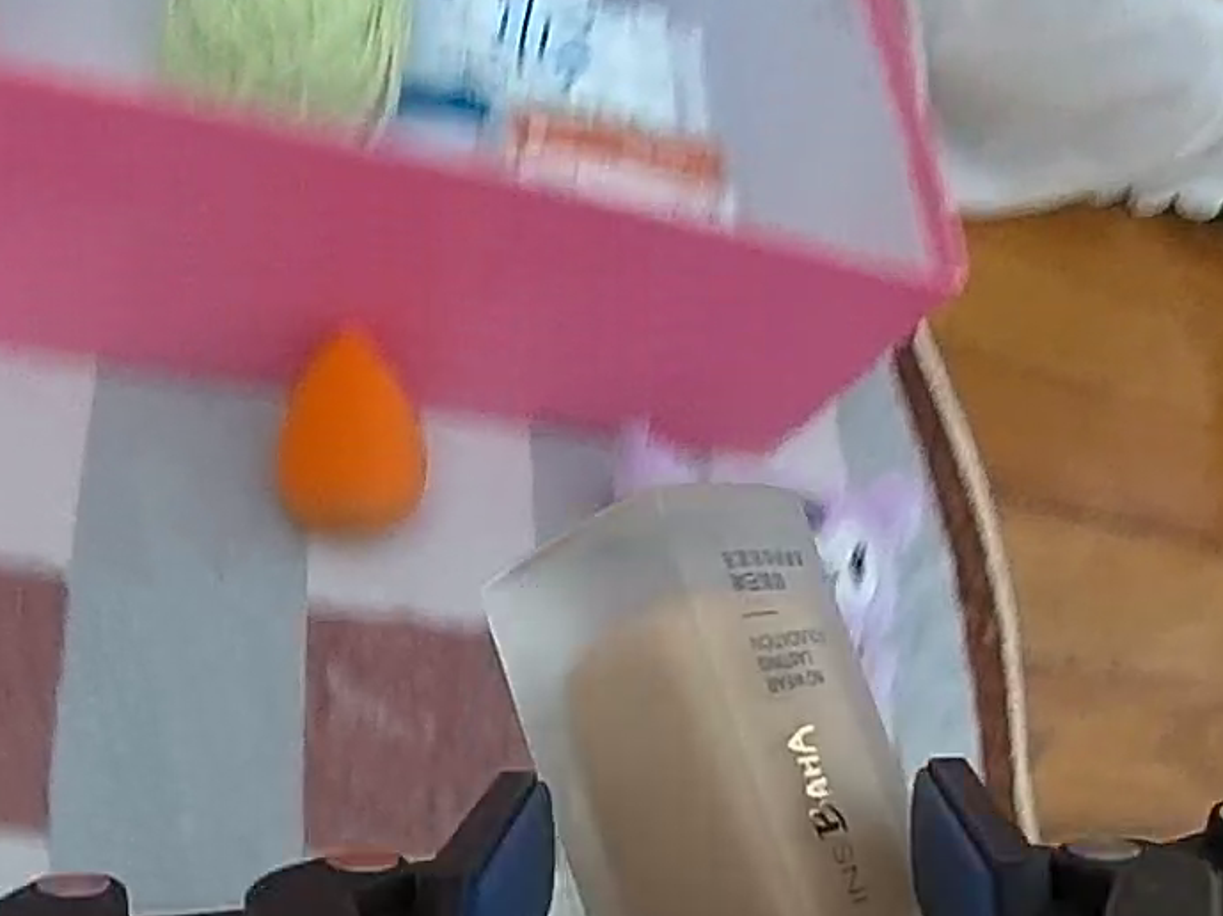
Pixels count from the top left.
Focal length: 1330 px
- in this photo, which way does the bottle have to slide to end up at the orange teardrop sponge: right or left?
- left
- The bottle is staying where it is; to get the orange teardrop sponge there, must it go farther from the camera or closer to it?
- closer
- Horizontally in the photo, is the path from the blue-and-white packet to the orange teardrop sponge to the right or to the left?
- left
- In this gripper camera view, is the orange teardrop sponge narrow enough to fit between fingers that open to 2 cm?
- no
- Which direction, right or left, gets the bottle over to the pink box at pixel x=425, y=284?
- left
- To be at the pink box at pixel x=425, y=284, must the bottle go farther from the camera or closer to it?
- farther
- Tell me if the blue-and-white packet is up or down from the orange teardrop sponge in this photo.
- up
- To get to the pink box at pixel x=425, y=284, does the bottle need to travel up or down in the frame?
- up
